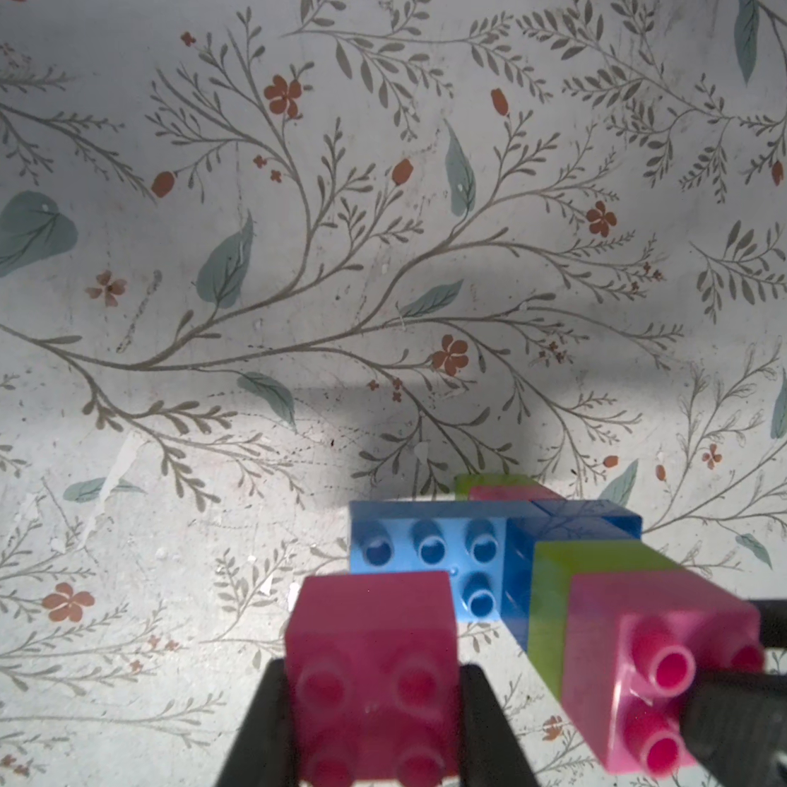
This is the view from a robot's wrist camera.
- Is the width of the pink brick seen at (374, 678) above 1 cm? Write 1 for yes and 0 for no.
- 1
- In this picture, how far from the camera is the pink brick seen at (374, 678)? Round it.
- 8 cm.
